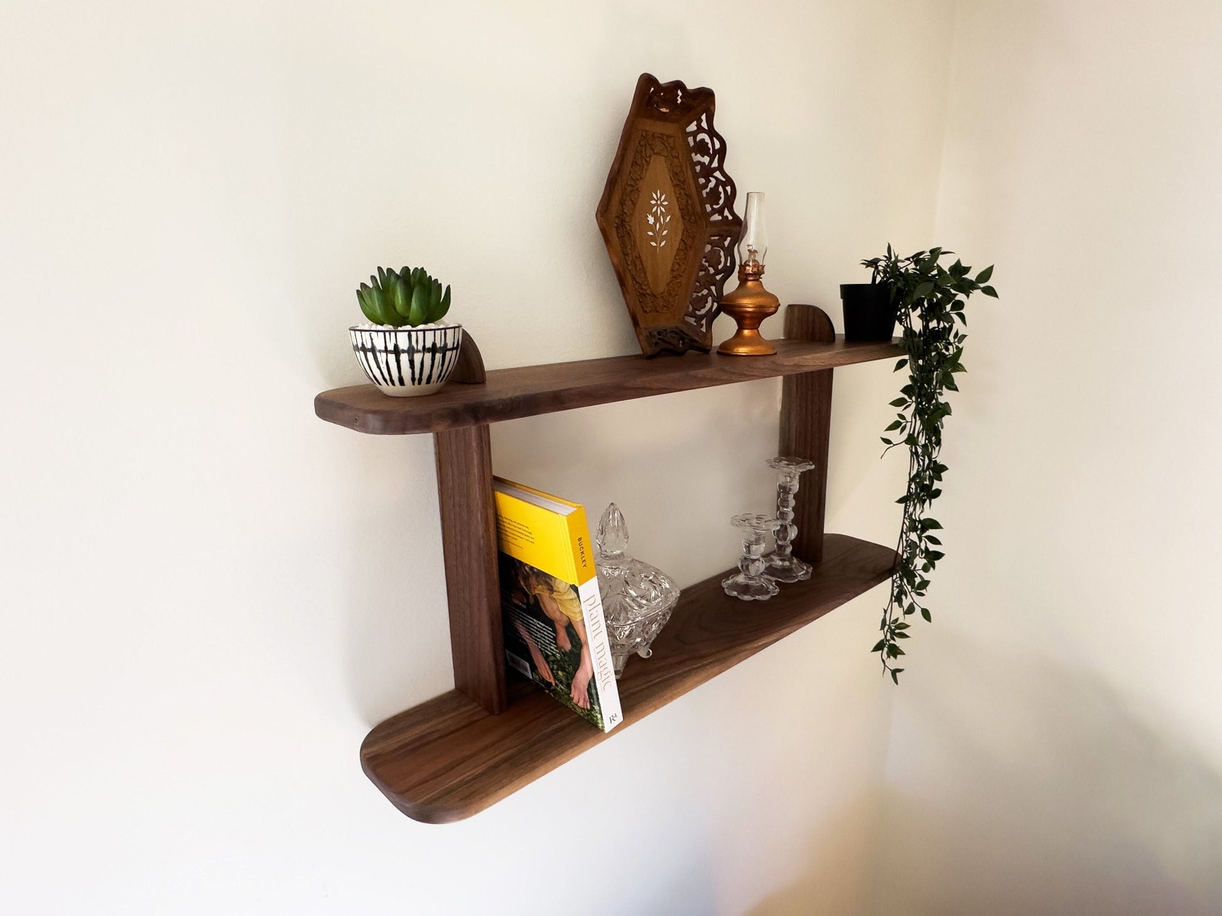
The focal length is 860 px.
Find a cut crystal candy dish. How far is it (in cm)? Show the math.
Position in the image: (630, 592)
Edges: (611, 503), (643, 657)
Apparent span = √((643 - 611)² + (657 - 503)²) = 157 px
True span ≈ 18.8 cm
Depth = focal length · true span / apparent span = 860 · 18.8 / 157 = 103.0 cm
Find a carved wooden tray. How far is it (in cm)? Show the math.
Position in the image: (670, 218)
Edges: (667, 83), (675, 352)
Apparent span = √((675 - 667)² + (352 - 83)²) = 269 px
True span ≈ 33.0 cm
Depth = focal length · true span / apparent span = 860 · 33.0 / 269 = 105.5 cm
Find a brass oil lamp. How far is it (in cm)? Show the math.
Position in the image: (750, 287)
Edges: (746, 356), (755, 191)
Apparent span = √((755 - 746)² + (356 - 191)²) = 165 px
True span ≈ 21.0 cm
Depth = focal length · true span / apparent span = 860 · 21.0 / 165 = 109.5 cm
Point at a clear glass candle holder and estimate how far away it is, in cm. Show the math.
Position in the image: (786, 525)
Edges: (785, 581), (789, 458)
Apparent span = √((789 - 785)² + (581 - 458)²) = 123 px
True span ≈ 19.2 cm
Depth = focal length · true span / apparent span = 860 · 19.2 / 123 = 134.2 cm
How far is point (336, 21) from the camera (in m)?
0.811
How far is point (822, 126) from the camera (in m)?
1.322
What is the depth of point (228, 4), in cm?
75.6
